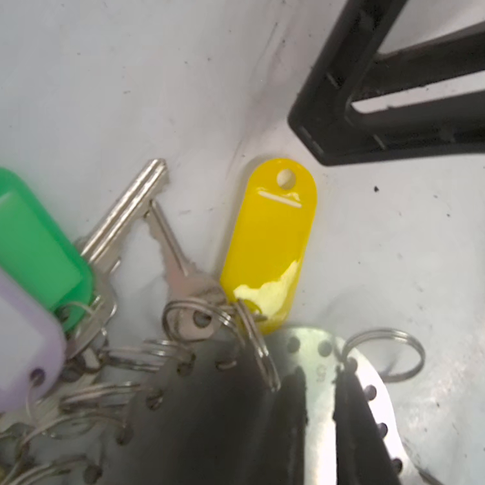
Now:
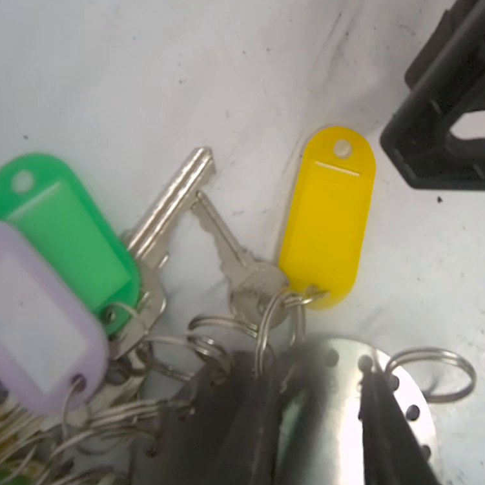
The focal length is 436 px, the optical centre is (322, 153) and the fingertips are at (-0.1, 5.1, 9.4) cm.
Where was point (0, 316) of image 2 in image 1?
out of view
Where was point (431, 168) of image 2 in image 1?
[336, 143]
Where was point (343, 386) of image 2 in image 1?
[305, 371]
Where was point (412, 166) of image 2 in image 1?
[319, 142]
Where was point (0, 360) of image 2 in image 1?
out of view
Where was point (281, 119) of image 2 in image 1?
[224, 123]
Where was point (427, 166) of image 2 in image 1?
[333, 141]
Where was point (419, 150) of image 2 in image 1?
[323, 126]
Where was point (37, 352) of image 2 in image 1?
out of view
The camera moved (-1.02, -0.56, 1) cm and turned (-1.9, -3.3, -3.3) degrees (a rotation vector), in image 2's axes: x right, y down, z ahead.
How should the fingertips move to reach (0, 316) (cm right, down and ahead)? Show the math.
Match in image 1: out of view, so can't triangulate
Estimated depth ≈ 10.0 cm
Right of the camera ≈ -7.4 cm
Down from the camera ≈ 3.5 cm
Offset = (right, down, depth) - fingertips = (-7.4, 3.5, 10.0) - (-0.1, 5.1, 9.4) = (-7.3, -1.6, 0.6) cm
Between the fingers? no
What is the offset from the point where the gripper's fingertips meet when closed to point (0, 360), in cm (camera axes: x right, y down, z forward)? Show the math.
Match in image 1: out of view, so can't triangulate
Estimated depth ≈ 9.7 cm
Right of the camera ≈ -7.2 cm
Down from the camera ≈ 4.3 cm
Offset = (right, down, depth) - fingertips = (-7.2, 4.3, 9.7) - (-0.1, 5.1, 9.4) = (-7.1, -0.8, 0.3) cm
Between the fingers? no
